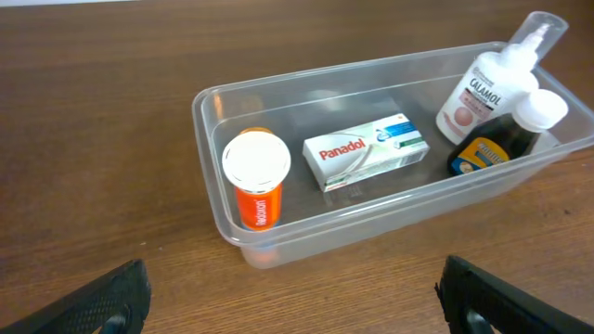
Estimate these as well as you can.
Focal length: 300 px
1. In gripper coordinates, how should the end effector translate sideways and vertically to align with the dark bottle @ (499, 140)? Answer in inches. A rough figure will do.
right 7 inches, down 1 inch
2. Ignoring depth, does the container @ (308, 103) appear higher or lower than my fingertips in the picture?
higher
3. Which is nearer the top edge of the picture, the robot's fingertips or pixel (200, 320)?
the robot's fingertips
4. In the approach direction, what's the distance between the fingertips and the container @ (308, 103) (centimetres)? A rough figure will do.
21 centimetres
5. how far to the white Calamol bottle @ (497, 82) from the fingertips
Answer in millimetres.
288 millimetres
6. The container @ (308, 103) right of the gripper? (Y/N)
Y
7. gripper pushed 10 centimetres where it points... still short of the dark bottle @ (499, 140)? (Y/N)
Y
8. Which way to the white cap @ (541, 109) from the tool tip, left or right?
right
